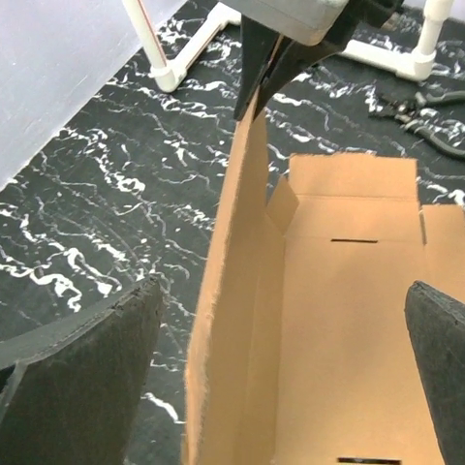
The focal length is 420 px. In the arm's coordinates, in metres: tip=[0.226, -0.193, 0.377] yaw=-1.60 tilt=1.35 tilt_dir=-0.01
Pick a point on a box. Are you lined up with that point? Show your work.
Box: pixel (306, 396)
Where the gripper would land, going straight down: (308, 396)
Error right in the image ≈ -0.002 m
Error up in the image ≈ 0.000 m
Image right, in the arm's axes = (cos(yaw), sin(yaw)) = (cos(-1.60), sin(-1.60)) = (-0.029, -1.000)
Image up, in the arm's axes = (-sin(yaw), cos(yaw)) = (1.000, -0.029)
Move = error right × image right + error up × image up = -0.002 × (-0.029, -1.000) + 0.000 × (1.000, -0.029) = (0.000, 0.002) m
Goal = tip + move = (0.226, -0.193) + (0.000, 0.002) = (0.226, -0.191) m
Length of the move = √(0.000² + 0.002²) = 0.002 m
Lined up (within 0.02 m)? 0.002 < 0.02, so yes
